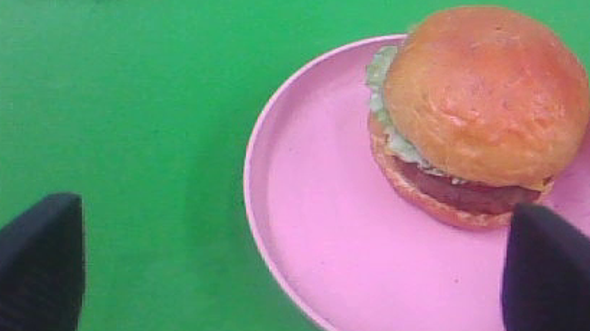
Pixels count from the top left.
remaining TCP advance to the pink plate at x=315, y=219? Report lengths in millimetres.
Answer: 238 mm
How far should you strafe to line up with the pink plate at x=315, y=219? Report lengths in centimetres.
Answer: Right: 1.3 cm
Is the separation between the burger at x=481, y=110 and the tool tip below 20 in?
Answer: Yes
